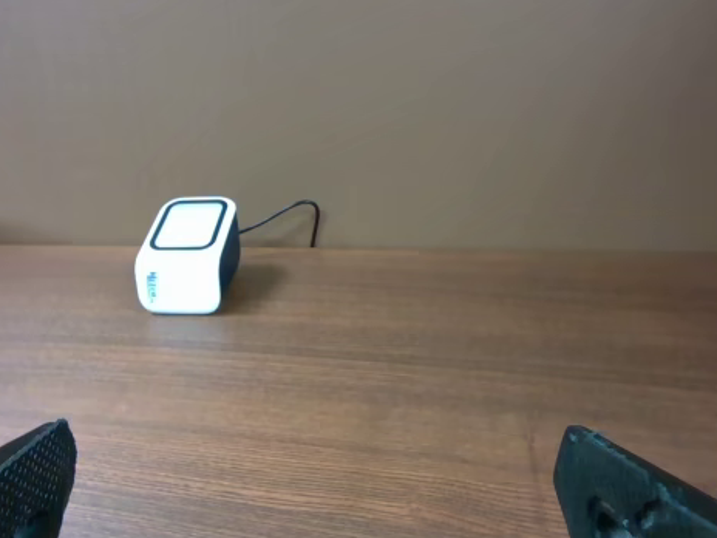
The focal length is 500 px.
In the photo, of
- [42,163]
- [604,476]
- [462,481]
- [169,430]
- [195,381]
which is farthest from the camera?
[42,163]

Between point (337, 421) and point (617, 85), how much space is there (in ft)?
1.431

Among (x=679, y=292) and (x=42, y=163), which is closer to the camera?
(x=679, y=292)

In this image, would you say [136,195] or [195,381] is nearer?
[195,381]

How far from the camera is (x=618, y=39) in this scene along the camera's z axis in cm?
50.7

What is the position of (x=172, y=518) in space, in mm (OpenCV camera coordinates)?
(-111, 148, 289)

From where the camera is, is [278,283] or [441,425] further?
[278,283]

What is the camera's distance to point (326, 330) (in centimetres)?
46.8

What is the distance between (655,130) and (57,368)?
2.064ft

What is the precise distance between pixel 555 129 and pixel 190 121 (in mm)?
413

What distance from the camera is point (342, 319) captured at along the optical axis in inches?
19.07

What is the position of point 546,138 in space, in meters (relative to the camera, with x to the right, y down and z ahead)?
(0.201, -0.141, 0.556)

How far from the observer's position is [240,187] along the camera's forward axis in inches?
24.28

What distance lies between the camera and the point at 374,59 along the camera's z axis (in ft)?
1.754

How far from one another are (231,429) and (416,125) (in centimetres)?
37.7

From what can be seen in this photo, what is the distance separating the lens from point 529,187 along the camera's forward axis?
0.583 metres

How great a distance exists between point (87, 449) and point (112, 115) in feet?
1.381

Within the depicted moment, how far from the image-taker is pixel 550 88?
53.3 centimetres

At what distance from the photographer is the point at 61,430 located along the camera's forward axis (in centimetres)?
8.7

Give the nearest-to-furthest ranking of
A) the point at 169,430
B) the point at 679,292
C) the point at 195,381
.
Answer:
the point at 169,430 → the point at 195,381 → the point at 679,292

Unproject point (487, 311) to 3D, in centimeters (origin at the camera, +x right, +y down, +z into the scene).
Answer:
(12.2, 4.1, 49.1)

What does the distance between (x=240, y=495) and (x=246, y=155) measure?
1.340 feet

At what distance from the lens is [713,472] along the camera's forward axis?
12.62 inches
